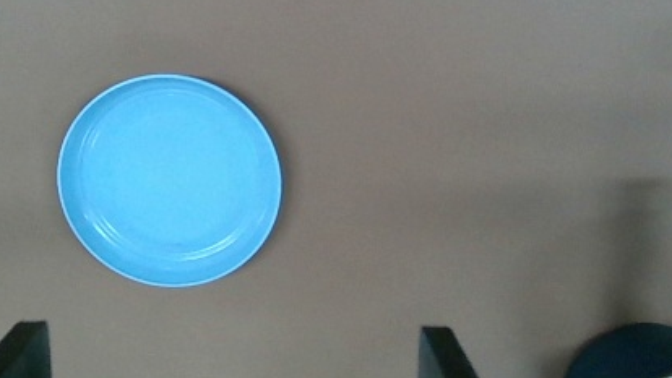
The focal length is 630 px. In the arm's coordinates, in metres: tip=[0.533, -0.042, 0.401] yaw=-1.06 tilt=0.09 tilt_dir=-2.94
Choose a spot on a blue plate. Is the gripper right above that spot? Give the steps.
Blue plate: pixel (171, 182)
Going straight down, the gripper lands at: (276, 90)
Offset right in the picture: about -0.098 m
Offset up in the picture: about -0.084 m
Picture right, in the arm's axes = (cos(yaw), sin(yaw)) = (cos(-1.06), sin(-1.06)) = (0.489, -0.872)
Picture up, in the arm's axes = (-sin(yaw), cos(yaw)) = (0.872, 0.489)
Move = offset right * picture right + offset up * picture up = -0.098 * (0.489, -0.872) + (-0.084) * (0.872, 0.489) = (-0.121, 0.044) m
New position = tip + move = (0.533, -0.042) + (-0.121, 0.044) = (0.412, 0.002) m
Length of the move = sqrt((-0.121)^2 + 0.044^2) = 0.129 m
Lined up (within 0.02 m)? 0.129 >= 0.02, so no
